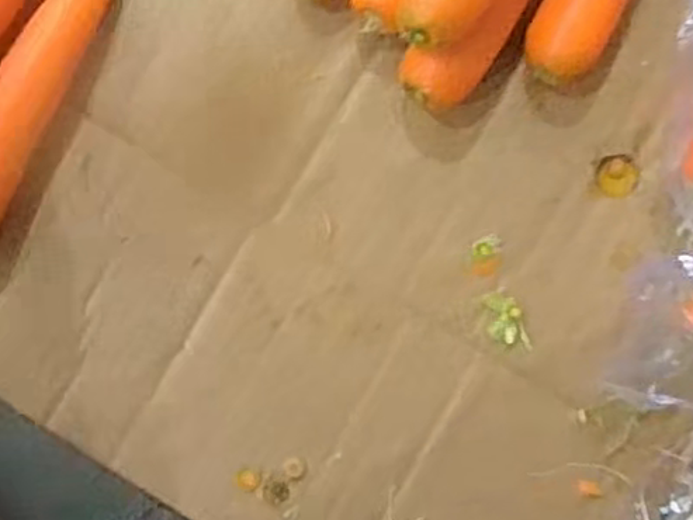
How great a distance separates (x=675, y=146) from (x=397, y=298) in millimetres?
163

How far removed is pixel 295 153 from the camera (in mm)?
453

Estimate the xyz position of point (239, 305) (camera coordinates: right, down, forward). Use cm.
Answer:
(-5.7, 2.3, 44.5)

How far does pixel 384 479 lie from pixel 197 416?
0.328 ft

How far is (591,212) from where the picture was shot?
1.556 feet

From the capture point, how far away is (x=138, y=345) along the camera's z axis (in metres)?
0.44

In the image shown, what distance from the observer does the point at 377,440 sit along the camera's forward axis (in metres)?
0.45

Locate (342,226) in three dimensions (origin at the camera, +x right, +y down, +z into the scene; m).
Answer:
(-0.004, -0.018, 0.453)

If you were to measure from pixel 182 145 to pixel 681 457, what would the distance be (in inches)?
11.77

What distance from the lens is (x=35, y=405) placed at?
430 mm

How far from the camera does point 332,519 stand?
1.456 feet

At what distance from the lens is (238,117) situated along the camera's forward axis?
0.45m

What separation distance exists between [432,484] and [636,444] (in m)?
0.10

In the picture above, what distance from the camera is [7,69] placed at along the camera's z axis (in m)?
0.41

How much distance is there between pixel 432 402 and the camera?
455 millimetres

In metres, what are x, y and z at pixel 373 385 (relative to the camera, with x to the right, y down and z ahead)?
(0.012, 0.064, 0.453)

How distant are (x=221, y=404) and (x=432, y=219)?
0.15 meters
